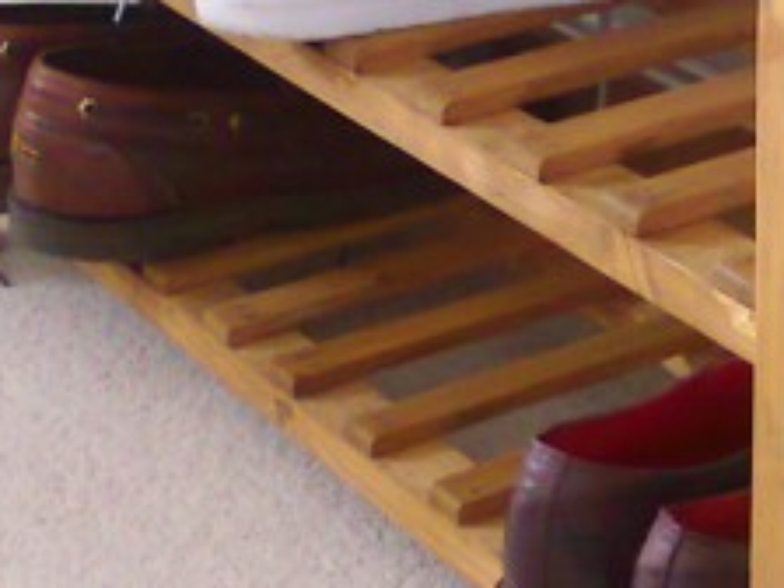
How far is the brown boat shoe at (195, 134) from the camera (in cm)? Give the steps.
Edges: (9, 229), (438, 180)
Physical span across the view ~ 27.9 cm
Span in the image = sqrt((438 - 9)**2 + (229 - 180)**2) = 432 px
Focal length ~ 2660 px
Depth = focal length * physical span / span in the image = 2660 * 27.9 / 432 = 171.8 cm
